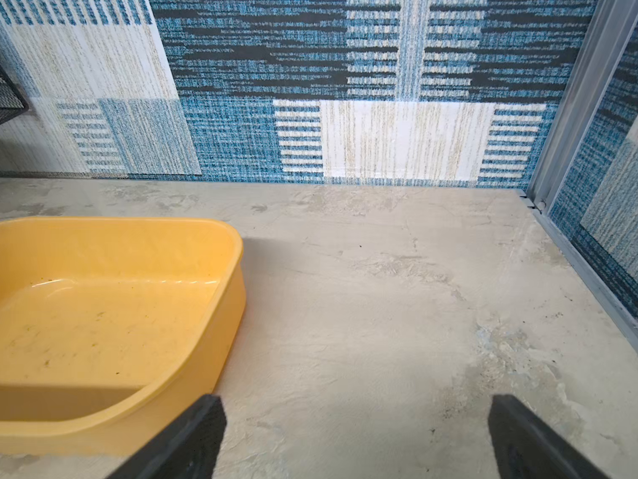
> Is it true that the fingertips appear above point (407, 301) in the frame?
no
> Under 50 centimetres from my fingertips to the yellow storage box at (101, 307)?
yes
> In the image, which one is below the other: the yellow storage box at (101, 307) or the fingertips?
the fingertips
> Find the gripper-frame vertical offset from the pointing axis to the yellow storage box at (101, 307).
down by 7.2 centimetres
